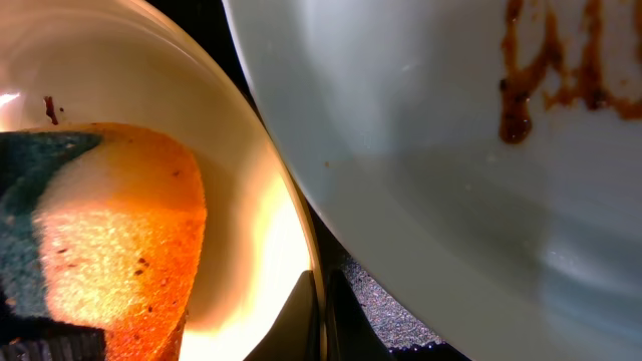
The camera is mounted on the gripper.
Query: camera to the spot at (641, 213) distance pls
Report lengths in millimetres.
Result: Roughly 61 millimetres.
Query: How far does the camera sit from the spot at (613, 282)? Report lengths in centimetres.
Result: Close to 6.5 centimetres.
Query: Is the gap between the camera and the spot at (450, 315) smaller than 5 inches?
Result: yep
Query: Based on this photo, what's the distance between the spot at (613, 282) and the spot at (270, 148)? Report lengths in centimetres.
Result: It's about 8.4 centimetres.
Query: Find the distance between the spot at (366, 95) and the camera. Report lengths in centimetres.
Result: Around 7.3 centimetres.
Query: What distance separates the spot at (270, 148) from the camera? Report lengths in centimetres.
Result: 9.3 centimetres or so.
